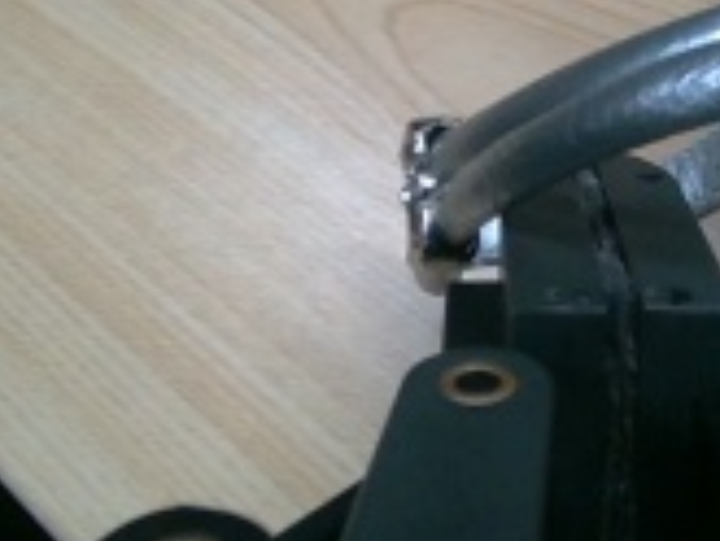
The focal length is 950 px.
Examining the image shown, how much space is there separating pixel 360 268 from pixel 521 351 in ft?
0.245

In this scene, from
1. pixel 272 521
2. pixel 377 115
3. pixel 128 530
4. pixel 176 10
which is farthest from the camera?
pixel 176 10

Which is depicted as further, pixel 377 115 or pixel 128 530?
pixel 377 115

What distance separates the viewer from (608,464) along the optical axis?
0.254 ft

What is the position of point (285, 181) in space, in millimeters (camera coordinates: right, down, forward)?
(-12, -15, 162)

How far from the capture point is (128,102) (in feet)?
0.586

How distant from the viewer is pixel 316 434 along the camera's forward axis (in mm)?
140

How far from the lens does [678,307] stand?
7.4 centimetres

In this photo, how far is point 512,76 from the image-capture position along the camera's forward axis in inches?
6.35

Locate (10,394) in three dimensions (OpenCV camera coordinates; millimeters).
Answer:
(-52, 18, 155)

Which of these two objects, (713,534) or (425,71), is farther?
(425,71)

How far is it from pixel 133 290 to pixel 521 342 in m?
0.095

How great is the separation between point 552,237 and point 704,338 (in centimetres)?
1.8

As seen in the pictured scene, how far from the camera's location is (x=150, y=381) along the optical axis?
150mm

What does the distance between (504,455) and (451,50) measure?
0.115 m

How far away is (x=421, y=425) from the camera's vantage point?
0.068 metres

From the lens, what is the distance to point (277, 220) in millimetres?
158

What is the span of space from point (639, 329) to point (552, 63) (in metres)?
0.096

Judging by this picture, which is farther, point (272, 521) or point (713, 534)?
point (272, 521)

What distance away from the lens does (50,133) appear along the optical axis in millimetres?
179

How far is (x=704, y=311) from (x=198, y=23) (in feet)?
0.443

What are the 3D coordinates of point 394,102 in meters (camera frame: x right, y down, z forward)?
(0.006, -0.029, 0.164)

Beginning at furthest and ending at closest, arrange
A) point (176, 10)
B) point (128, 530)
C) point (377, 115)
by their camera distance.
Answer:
1. point (176, 10)
2. point (377, 115)
3. point (128, 530)
